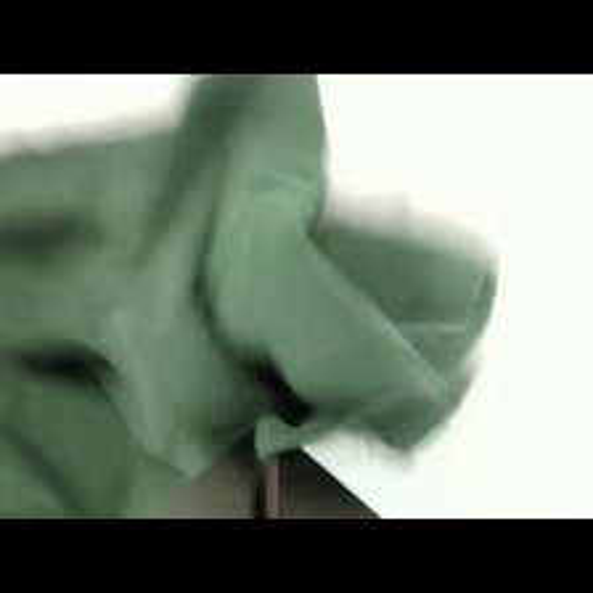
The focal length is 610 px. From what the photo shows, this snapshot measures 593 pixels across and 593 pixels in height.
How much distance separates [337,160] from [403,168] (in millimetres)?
31

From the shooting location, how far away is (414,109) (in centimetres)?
25.3

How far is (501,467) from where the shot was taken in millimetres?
268

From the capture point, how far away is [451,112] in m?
0.244

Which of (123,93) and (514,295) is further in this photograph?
(123,93)

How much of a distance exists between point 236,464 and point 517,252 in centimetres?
14.8

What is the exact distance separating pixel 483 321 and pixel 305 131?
0.114 m

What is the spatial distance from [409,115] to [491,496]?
0.171m

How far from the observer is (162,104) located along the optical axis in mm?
307

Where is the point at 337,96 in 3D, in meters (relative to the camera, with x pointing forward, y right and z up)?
(0.269, 0.036, 0.104)

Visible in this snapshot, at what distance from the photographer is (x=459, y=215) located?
0.821 ft

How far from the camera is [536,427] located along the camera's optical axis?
0.841ft

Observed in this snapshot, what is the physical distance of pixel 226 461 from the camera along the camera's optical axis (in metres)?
0.165

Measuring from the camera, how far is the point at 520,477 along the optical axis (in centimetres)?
26.5

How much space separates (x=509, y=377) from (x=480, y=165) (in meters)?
0.088

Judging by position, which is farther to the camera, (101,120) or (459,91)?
(101,120)

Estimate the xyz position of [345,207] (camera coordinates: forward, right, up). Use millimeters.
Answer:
(275, 40, 55)

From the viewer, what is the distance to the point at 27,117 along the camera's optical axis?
13.87 inches

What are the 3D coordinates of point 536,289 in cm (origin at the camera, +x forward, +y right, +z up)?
(23.9, 11.0, 1.6)

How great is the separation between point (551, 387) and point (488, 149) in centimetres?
9.9
